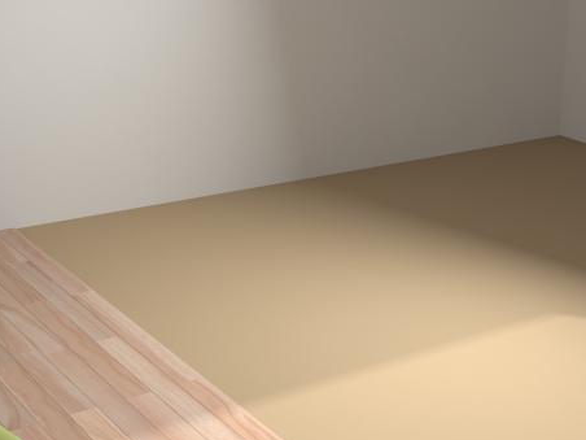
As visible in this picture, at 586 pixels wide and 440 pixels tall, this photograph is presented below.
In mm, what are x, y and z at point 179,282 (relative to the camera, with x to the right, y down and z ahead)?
(-415, 227, 4322)

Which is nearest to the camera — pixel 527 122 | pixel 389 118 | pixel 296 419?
pixel 296 419

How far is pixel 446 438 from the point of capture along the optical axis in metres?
3.21

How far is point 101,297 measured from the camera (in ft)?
13.7

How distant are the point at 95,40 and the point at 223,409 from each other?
2.05 meters

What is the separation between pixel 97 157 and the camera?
16.4ft

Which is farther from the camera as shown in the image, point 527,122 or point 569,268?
point 527,122

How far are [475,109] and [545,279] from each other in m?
1.93

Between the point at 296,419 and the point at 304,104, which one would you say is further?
the point at 304,104

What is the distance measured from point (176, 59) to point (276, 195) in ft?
2.60

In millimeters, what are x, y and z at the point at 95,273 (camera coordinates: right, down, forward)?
(-736, 195, 4408)

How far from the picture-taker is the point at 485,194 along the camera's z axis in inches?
213

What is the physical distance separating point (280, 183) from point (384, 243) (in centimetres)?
95

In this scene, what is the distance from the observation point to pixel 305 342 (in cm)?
382

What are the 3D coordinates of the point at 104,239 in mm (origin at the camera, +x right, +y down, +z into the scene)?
(-762, 75, 4767)

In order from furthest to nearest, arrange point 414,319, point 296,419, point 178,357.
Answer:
point 414,319 > point 178,357 > point 296,419

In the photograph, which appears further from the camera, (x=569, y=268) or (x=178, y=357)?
(x=569, y=268)

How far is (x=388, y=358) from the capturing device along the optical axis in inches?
145

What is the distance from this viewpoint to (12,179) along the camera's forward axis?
4.82 metres

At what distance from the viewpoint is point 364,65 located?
562 cm

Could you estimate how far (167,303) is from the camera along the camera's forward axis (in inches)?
163

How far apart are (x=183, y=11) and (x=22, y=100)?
0.79 meters

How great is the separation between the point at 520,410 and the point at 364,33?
2.68 meters
